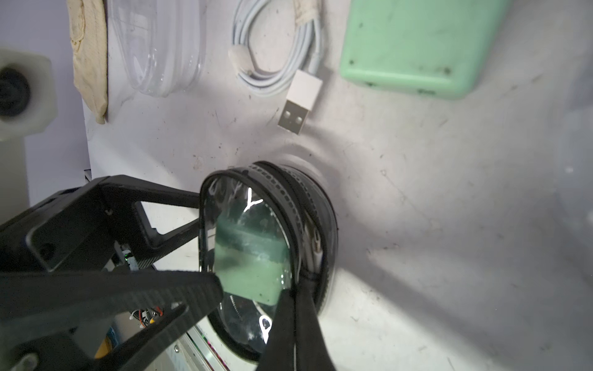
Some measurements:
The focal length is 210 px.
Of pixel (278, 85) and the loose mint-green charger @ (417, 42), the shallower in depth is the loose mint-green charger @ (417, 42).
Of pixel (356, 308) and pixel (99, 66), the shallower in depth is pixel (356, 308).
Of pixel (225, 94) and pixel (522, 331), the shallower in depth is pixel (522, 331).
